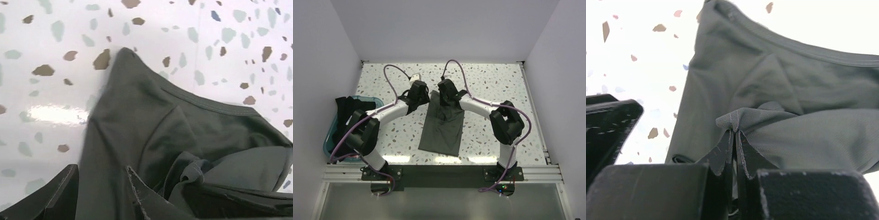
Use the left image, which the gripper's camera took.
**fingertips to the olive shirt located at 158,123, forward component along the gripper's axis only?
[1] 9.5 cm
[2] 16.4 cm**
[1]

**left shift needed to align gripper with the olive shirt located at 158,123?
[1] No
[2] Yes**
[1]

